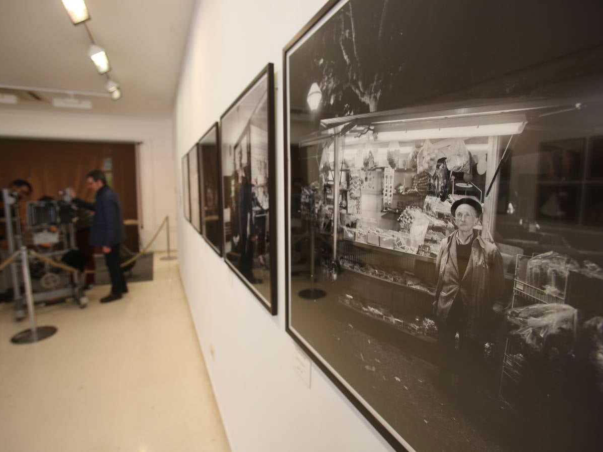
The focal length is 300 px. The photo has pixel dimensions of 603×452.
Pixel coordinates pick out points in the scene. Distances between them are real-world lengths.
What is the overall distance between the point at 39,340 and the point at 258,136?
13.8 feet

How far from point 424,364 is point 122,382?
3285 millimetres

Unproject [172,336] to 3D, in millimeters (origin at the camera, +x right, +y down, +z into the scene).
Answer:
(-1651, 1411, 3711)

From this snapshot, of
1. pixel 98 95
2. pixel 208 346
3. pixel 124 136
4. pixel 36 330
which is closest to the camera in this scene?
pixel 208 346

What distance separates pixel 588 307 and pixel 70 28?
485 centimetres

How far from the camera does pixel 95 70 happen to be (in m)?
4.56

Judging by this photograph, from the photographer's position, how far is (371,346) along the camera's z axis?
2.04 ft

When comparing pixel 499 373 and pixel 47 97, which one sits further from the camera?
pixel 47 97

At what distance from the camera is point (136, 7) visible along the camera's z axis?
117 inches

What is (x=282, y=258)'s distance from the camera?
3.62 feet

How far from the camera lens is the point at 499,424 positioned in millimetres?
388

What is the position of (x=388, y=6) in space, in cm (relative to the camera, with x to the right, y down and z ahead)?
(15, -37, 51)

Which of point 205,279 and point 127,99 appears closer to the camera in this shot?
point 205,279

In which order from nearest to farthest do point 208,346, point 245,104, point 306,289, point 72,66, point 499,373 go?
point 499,373, point 306,289, point 245,104, point 208,346, point 72,66

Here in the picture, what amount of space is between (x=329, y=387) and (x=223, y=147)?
1478 mm

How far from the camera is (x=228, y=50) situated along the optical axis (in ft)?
5.58

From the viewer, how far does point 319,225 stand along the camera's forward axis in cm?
79

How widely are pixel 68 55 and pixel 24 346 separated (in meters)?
3.87

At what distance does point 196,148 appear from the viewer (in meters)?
2.99

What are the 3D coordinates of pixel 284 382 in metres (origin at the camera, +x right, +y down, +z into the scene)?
(-0.07, 0.60, 1.14)

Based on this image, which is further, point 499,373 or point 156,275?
point 156,275

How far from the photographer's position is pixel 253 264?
1.35 meters

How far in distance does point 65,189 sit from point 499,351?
9.41 metres
